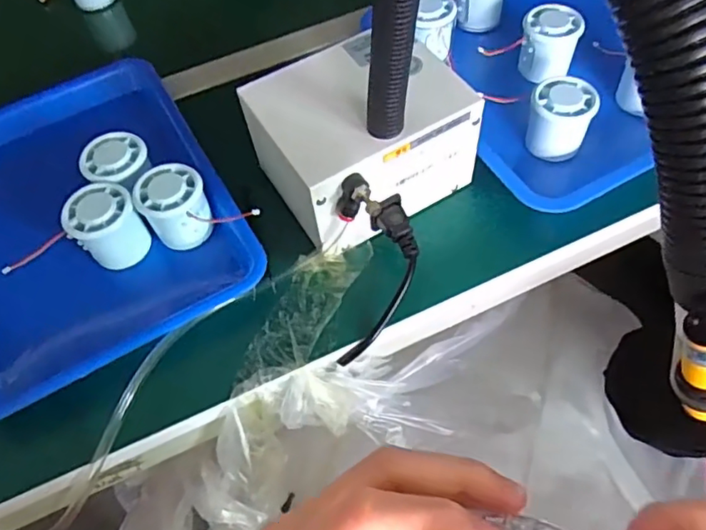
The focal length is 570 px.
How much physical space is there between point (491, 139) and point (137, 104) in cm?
36.7

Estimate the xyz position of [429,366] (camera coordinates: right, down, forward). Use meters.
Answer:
(0.068, 0.091, 0.506)

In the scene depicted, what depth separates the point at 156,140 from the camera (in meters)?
0.571

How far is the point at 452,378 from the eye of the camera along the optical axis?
547 millimetres

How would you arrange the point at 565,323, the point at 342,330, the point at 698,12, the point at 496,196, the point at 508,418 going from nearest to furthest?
the point at 698,12
the point at 342,330
the point at 496,196
the point at 508,418
the point at 565,323

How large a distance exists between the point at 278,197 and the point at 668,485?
583 mm

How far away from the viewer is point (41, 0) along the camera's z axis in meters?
0.745

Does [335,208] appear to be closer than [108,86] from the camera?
Yes

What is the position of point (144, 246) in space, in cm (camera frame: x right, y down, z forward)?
(-18.8, -1.6, 51.8)

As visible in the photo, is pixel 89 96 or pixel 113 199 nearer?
pixel 113 199

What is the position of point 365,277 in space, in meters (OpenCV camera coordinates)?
(0.011, 0.011, 0.487)

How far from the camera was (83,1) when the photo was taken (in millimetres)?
716

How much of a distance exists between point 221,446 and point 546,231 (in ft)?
1.072

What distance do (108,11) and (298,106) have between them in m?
0.452

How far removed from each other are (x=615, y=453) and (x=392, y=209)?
0.458 metres

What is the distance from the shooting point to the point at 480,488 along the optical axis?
0.611ft

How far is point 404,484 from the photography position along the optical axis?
18.8 cm

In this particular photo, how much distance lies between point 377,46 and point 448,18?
0.797ft

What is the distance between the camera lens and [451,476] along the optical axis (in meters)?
0.188

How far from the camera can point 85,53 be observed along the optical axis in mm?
797

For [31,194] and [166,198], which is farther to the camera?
[31,194]

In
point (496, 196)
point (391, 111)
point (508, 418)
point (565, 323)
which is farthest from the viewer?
point (565, 323)

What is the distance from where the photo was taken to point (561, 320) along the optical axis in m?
0.736
